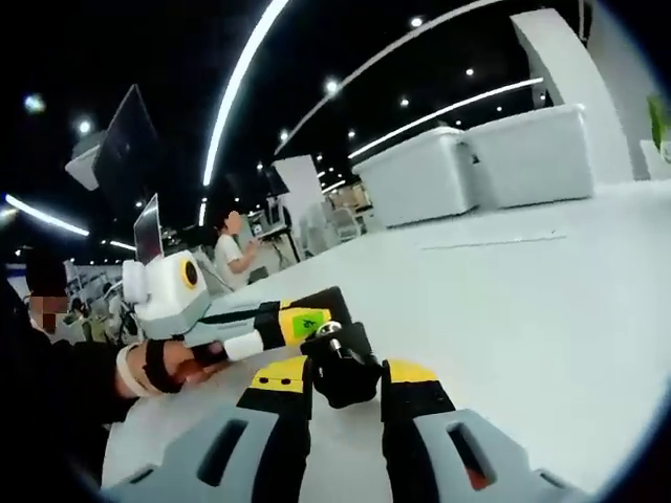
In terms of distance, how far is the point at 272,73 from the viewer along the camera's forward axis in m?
2.050

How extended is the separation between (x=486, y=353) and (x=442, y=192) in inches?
24.32

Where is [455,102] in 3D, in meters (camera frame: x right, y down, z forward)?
(2.315, -3.193, 3.480)

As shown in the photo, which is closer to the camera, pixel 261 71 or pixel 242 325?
pixel 242 325

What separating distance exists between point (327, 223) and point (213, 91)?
2.821 metres

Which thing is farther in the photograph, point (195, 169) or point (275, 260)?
point (195, 169)

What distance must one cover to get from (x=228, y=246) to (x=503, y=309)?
167.9cm

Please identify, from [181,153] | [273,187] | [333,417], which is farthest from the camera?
[181,153]

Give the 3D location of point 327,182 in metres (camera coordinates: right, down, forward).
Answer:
(-0.435, -1.598, 4.916)

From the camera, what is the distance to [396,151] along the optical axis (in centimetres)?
67.3

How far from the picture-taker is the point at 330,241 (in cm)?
378.2

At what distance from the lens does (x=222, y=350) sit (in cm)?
14.6

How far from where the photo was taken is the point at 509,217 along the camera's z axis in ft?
1.369

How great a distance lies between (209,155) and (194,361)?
3.972 metres

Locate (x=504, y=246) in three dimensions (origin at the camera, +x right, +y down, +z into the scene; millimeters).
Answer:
(241, -8, 275)

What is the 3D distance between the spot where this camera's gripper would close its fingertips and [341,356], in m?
0.032

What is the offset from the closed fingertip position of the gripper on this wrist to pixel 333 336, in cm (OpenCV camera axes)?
(-2.0, 0.2, 1.5)

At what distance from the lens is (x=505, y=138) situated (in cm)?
41.1

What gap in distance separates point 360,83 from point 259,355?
3.969 m

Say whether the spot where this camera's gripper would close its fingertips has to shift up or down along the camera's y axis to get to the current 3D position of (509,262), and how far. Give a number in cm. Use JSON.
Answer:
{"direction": "up", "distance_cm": 4.2}

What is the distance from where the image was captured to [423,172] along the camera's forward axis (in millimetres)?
650

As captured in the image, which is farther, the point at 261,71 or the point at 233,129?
the point at 233,129

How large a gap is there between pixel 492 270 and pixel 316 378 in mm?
233

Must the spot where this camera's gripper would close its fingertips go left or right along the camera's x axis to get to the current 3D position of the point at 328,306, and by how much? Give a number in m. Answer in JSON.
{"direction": "left", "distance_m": 0.027}

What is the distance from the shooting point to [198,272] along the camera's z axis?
0.585 ft

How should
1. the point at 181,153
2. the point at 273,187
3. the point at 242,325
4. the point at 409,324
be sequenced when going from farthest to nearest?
1. the point at 181,153
2. the point at 273,187
3. the point at 409,324
4. the point at 242,325

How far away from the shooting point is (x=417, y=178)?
26.59 inches
